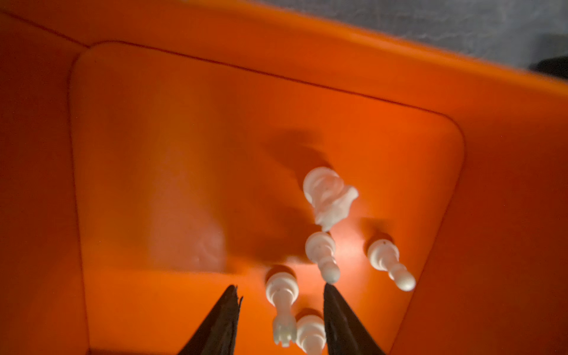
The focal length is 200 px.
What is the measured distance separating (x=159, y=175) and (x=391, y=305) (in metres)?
0.14

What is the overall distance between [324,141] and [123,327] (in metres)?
0.15

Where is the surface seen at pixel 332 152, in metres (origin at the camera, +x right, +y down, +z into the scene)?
(0.024, -0.012, 0.094)

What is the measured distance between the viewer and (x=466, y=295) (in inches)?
3.53

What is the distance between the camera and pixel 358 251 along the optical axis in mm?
109

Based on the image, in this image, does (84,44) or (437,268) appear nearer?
(84,44)

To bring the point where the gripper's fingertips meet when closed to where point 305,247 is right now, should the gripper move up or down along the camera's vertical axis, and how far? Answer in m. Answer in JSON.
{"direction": "up", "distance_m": 0.018}

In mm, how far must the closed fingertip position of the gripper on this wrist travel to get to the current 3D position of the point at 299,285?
21

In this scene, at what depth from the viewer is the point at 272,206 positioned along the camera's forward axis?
0.10 meters

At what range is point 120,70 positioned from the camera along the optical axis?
8.1 centimetres

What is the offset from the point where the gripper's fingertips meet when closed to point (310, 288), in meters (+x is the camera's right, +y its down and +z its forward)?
(0.017, 0.006, 0.019)

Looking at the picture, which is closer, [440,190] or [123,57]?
[123,57]

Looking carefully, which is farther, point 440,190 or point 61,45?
point 440,190

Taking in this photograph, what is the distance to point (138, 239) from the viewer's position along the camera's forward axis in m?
0.10

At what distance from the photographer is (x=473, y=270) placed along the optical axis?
0.09 m

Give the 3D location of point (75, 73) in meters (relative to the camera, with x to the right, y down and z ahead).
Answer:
(-0.083, -0.041, 0.080)

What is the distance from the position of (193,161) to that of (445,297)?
0.14 meters

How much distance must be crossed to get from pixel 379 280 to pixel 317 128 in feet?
0.29

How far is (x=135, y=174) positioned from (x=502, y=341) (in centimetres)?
16.2

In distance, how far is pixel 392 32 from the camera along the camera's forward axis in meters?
0.09

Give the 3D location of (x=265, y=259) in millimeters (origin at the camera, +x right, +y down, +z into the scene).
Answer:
(-9, 40, 107)

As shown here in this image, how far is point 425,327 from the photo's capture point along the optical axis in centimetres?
10.8

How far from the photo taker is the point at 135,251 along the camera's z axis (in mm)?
101

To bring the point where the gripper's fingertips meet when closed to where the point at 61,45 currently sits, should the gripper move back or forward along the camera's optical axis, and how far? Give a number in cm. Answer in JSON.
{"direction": "back", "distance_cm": 2.1}

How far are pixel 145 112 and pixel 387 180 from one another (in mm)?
115
